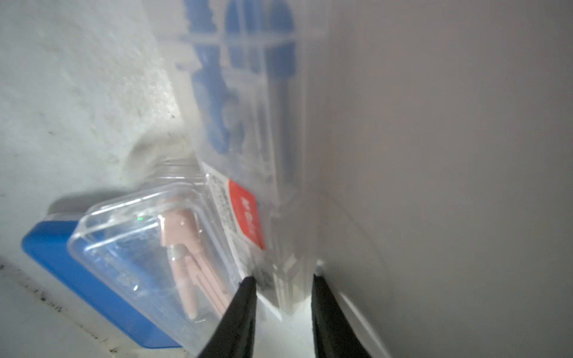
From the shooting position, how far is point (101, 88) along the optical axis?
7.3cm

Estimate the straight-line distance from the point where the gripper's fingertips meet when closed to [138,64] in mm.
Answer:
104

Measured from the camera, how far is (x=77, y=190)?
10.0cm

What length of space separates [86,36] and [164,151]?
41 mm

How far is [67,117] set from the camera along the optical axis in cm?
7.9

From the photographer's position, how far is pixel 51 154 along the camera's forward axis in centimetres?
8.8

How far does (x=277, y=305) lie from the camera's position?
95 millimetres

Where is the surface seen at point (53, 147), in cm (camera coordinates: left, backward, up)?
(9.9, -8.6, 1.1)

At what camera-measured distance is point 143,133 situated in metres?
0.082

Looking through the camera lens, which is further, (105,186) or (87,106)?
(105,186)

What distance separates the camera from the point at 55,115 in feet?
0.257

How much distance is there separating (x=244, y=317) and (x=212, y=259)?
0.187ft

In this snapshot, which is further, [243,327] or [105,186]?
[105,186]

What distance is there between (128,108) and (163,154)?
0.020 metres

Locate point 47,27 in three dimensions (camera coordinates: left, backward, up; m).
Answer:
(0.075, -0.063, 0.044)

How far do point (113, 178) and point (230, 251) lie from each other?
0.065 meters

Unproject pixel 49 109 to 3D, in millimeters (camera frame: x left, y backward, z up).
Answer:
(90, -77, 24)

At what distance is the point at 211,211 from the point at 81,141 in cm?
6.0

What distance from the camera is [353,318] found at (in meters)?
0.093

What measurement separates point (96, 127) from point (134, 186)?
0.030 m

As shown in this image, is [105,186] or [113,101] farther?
[105,186]

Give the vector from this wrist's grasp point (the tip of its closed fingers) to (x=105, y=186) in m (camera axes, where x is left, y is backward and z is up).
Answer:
(0.089, -0.003, 0.046)

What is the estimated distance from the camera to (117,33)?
0.210ft
